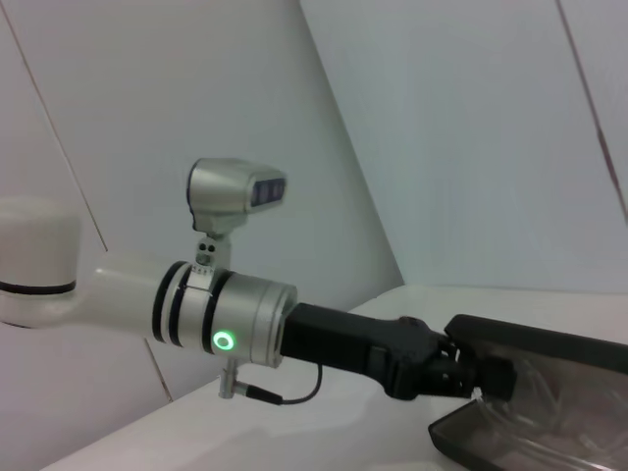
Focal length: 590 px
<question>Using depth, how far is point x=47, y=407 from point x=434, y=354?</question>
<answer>55.4 cm</answer>
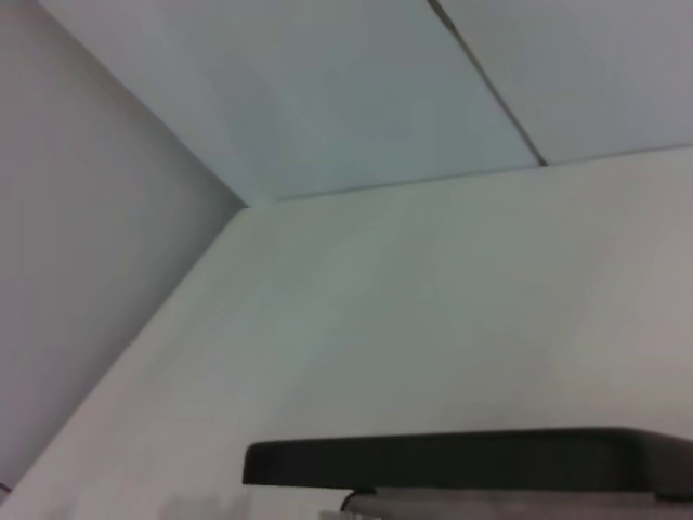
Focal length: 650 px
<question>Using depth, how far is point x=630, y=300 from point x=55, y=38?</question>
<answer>56.9 cm</answer>
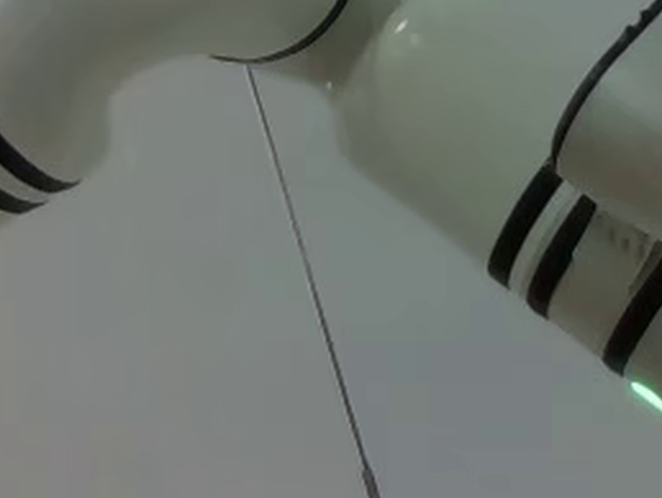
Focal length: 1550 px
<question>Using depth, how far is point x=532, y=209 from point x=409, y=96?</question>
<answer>4.1 cm</answer>
